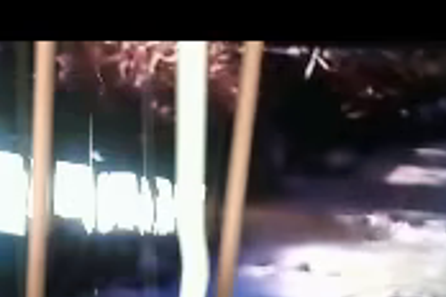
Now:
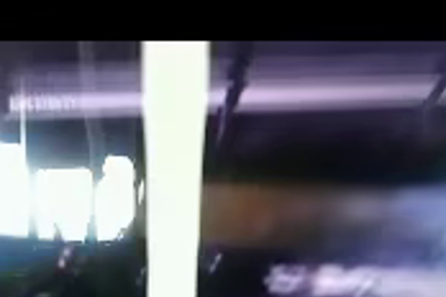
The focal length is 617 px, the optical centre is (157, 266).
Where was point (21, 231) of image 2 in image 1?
[148, 229]
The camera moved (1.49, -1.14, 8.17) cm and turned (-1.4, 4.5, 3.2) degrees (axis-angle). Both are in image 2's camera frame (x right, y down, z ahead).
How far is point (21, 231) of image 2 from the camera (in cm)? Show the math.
In image 1: (148, 229)
Lens distortion: small
Corrected for the turn = (148, 229) rotated by (1.4, -4.5, -3.2) degrees = (97, 216)
Shift in x = 97 - 21 = 76 px
Pixels from centre = 97 - 157 = -60 px
Depth = (focal length × move right - pixels from centre × move ahead) / shift = (617 × 1.49 - (-60) × 8.17) / 76 = (919.33 - (-490.2)) / 76 = 1409.53 / 76 = 18.5 cm
